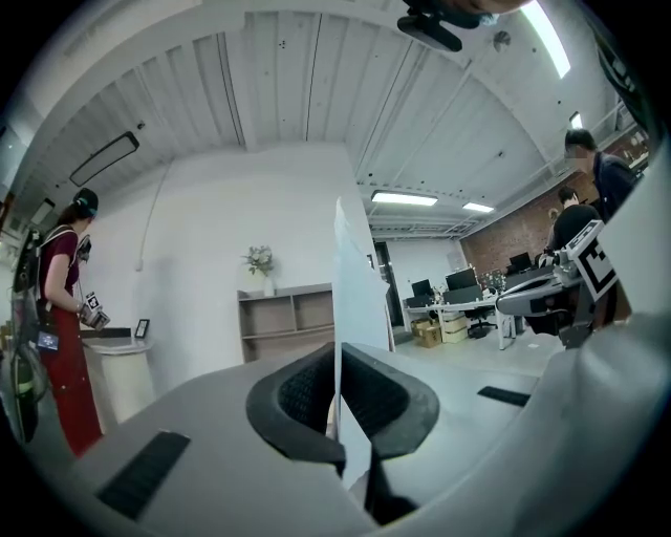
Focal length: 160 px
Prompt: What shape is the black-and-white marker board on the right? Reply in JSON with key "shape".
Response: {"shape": "square"}

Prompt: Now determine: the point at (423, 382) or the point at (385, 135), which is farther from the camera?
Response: The point at (385, 135)

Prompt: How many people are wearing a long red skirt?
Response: One person is wearing a long red skirt.

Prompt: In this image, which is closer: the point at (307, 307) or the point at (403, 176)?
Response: The point at (307, 307)

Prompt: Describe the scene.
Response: A wide fisheye view shows a bright room with white walls, a ribbed white ceiling and a brick wall at the far right. A person stands at a small table on the left, a low shelf with a vase of flowers is against the wall, and more people are near robotic equipment on the right. Desks with monitors and boxes are in the background.

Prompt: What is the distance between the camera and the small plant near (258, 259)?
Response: 0.87m

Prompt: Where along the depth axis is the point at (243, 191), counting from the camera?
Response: 1.16m

